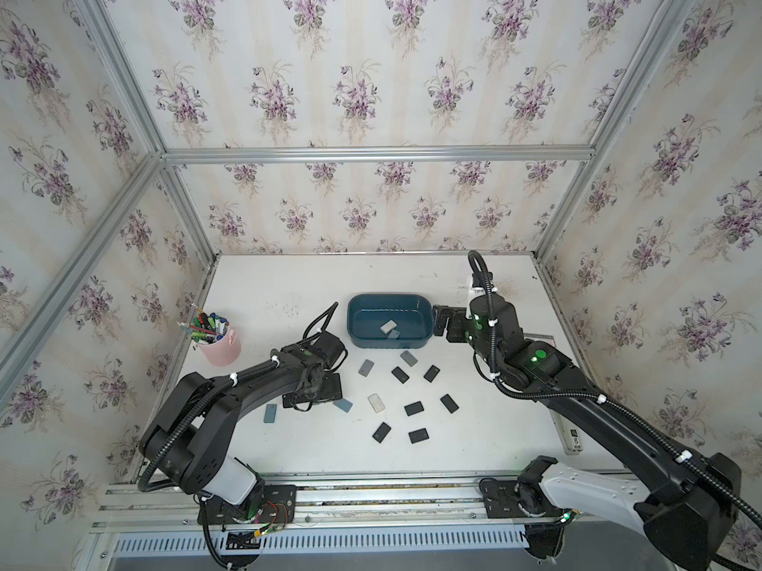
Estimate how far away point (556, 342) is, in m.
0.989
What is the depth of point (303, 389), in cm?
64.5
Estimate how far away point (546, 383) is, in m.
0.497
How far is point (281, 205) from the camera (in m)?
1.116
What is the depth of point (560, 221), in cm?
112.9
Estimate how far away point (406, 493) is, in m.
0.760
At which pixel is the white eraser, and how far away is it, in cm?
(374, 399), 88.5 cm
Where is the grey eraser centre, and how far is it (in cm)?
(366, 366), 94.8 cm
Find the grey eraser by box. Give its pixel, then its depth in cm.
(408, 358), 96.4 cm
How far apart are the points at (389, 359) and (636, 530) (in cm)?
59.1
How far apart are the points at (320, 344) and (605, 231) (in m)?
0.839
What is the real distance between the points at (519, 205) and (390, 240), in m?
0.435
